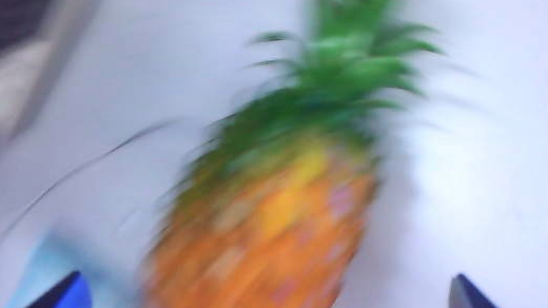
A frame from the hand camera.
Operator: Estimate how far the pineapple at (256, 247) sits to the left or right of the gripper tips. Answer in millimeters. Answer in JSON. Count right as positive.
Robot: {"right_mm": -17}
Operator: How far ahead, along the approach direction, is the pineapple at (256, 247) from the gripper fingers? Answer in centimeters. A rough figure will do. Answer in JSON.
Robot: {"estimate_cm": 9}
